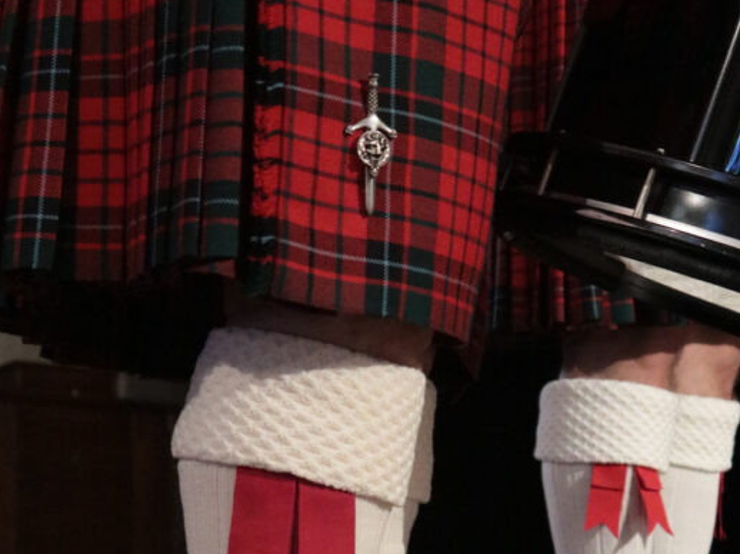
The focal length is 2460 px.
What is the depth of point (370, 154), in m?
1.788
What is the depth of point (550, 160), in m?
1.991
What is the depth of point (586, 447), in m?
2.564
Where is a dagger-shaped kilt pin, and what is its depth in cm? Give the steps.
Location: (372, 142)
Edge pixels: (370, 213), (373, 73)
Size in the image = √((373 - 370)² + (213 - 73)²) = 140 px
Actual size ≈ 10.2 cm
Distance = focal length · actual size / size in the image = 2460 · 10.2 / 140 = 179.2 cm
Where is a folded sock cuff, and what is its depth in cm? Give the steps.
Location: (309, 414)
Edge pixels: (189, 389), (429, 441)
Size in the image = √((429 - 189)² + (441 - 389)²) = 246 px
Actual size ≈ 18.1 cm
Distance = focal length · actual size / size in the image = 2460 · 18.1 / 246 = 181.0 cm
